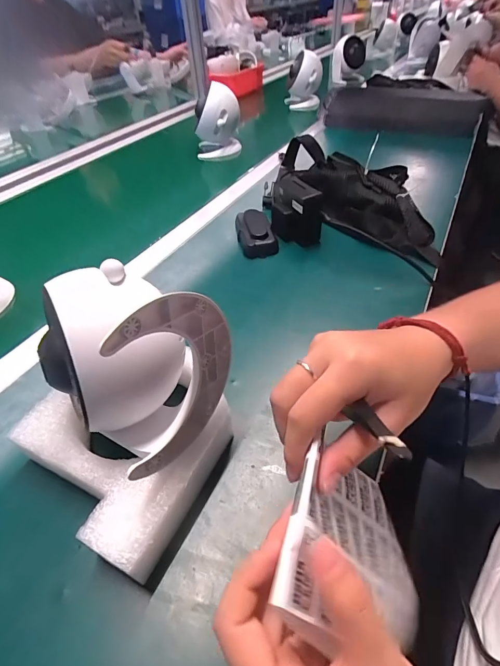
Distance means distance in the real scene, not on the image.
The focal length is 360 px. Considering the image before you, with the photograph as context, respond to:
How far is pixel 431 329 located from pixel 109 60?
5.005ft

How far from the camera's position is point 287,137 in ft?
3.86

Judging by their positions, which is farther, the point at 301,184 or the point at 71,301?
the point at 301,184

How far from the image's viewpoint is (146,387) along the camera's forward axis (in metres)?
0.24

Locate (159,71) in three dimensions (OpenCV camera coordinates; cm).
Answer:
(-36.1, -104.7, 143.6)

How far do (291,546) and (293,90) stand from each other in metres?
1.28

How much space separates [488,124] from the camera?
1.14m

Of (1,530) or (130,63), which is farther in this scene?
(130,63)

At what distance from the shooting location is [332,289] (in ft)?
1.54

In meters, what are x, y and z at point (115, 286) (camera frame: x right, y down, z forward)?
(-0.094, -0.032, 0.249)

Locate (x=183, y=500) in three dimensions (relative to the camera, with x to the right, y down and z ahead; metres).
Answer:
(-0.044, 0.112, 0.240)

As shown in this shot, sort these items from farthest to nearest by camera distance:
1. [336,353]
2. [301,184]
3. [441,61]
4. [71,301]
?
1. [441,61]
2. [301,184]
3. [71,301]
4. [336,353]

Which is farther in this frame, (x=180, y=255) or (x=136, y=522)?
(x=180, y=255)

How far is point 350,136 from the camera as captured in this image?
2.907 feet

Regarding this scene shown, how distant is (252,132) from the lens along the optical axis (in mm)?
1180

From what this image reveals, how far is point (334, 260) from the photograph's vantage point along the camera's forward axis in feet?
1.55

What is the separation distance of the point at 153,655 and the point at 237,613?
14.9 cm

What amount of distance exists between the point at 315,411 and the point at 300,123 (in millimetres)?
1196

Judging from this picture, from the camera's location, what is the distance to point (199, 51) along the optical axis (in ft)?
3.55

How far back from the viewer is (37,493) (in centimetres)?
27.7

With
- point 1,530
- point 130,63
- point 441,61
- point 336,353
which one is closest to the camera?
point 336,353

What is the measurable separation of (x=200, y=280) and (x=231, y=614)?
399mm

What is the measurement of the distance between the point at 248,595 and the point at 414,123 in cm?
98.2
